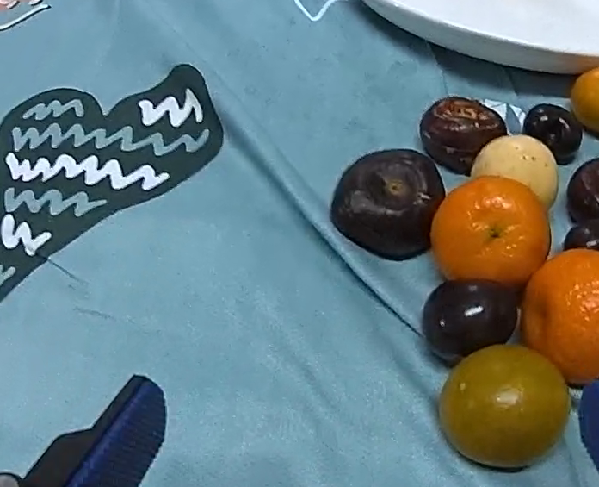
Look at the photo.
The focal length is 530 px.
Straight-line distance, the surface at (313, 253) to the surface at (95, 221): 10.1 centimeters.
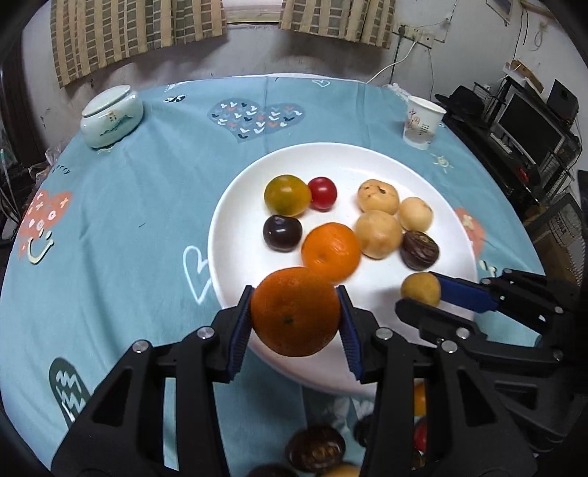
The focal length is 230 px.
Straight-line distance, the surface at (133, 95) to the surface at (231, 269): 38.7 centimeters.
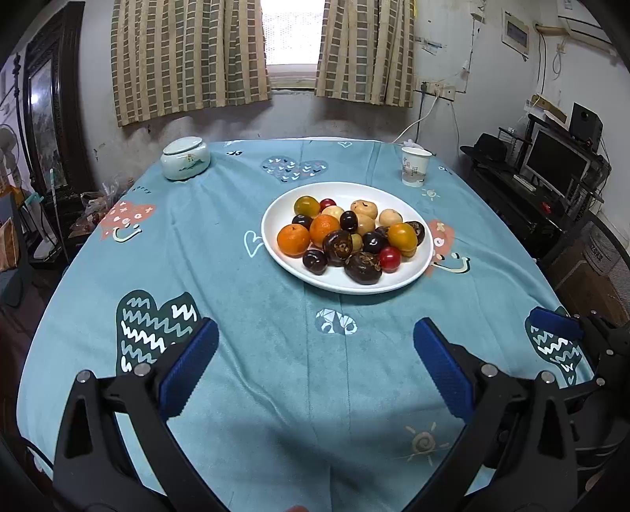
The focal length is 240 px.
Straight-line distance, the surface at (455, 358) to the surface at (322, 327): 19.9 centimeters.
